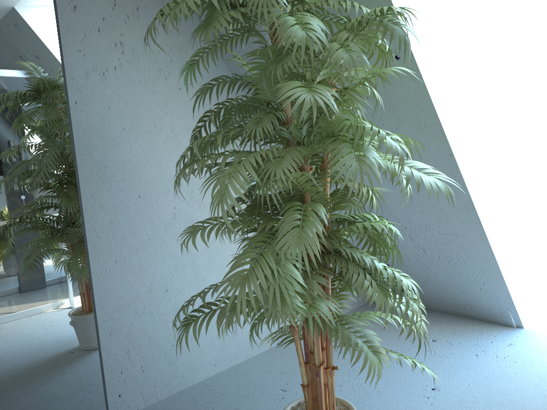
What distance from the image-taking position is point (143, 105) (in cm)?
238

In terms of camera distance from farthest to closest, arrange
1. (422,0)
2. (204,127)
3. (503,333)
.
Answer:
1. (503,333)
2. (422,0)
3. (204,127)

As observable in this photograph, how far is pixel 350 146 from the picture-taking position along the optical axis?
1.33 meters

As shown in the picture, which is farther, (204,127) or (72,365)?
(72,365)

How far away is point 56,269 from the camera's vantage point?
6.98 feet

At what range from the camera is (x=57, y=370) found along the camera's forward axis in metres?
2.14

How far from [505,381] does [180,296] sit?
1723mm

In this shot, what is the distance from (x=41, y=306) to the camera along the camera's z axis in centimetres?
209

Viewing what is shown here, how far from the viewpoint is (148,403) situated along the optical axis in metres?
2.44

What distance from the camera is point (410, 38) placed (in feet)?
6.56

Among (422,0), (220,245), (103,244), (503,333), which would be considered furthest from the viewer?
(503,333)

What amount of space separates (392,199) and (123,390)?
1.79 meters

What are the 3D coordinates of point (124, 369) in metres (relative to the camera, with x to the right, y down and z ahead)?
(-0.74, 0.82, 2.35)

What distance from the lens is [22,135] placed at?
2.02 meters

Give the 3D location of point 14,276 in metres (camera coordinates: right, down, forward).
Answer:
(-1.10, 0.30, 2.01)

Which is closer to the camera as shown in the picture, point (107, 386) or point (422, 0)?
point (422, 0)

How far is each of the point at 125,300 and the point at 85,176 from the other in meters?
0.64

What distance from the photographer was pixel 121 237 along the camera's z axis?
7.60ft

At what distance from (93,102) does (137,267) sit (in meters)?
0.82

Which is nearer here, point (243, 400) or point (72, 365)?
point (72, 365)

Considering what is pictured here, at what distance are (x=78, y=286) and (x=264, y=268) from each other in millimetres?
1265

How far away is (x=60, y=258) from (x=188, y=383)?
39.5 inches

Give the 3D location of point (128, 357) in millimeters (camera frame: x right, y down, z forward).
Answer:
(-722, 762, 2359)
